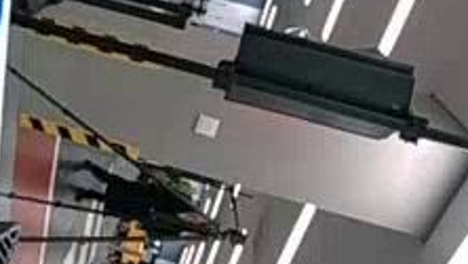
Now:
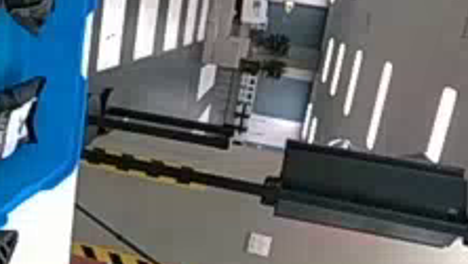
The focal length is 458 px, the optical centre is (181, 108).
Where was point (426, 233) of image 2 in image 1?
[367, 125]
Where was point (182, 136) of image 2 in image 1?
[138, 12]
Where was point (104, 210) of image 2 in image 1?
[52, 83]
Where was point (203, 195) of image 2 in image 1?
[155, 74]
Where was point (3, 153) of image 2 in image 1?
out of view
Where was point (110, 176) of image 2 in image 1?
[61, 49]
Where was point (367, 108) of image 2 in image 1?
[328, 0]
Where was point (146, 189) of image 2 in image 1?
[98, 64]
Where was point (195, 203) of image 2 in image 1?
[146, 82]
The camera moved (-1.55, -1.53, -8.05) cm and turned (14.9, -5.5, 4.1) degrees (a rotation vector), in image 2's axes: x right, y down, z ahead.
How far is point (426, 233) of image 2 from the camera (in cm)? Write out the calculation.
Same point in image 1: (367, 125)
Lens distortion: small
Corrected for the turn = (367, 125) rotated by (-14.9, 5.5, -4.1) degrees = (435, 235)
Shift in x = 435 - 426 = 9 px, too small to triangulate
Depth by eye ~ 177.8 cm
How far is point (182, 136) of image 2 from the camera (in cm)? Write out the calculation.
Same point in image 1: (138, 12)
Lens distortion: small
Corrected for the turn = (138, 12) rotated by (-14.9, 5.5, -4.1) degrees = (180, 134)
Shift in x = 180 - 182 = -2 px, too small to triangulate
Depth by eye ~ 270.6 cm
